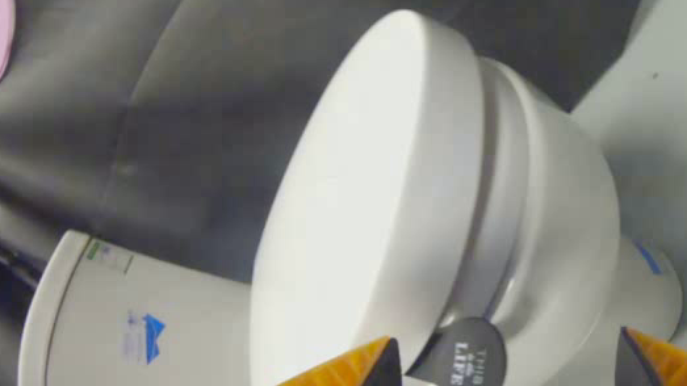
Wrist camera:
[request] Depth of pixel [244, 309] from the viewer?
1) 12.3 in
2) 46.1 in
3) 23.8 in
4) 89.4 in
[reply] 3) 23.8 in
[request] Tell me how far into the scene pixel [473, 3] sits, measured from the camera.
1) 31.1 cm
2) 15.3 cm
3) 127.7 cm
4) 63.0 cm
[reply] 4) 63.0 cm
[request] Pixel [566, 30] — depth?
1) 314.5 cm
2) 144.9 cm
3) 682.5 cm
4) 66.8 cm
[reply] 4) 66.8 cm
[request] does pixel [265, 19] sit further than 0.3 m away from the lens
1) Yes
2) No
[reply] 1) Yes
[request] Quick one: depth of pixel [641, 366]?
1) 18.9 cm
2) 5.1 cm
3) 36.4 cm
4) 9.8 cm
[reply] 4) 9.8 cm
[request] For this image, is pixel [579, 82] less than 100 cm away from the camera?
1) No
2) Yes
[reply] 2) Yes
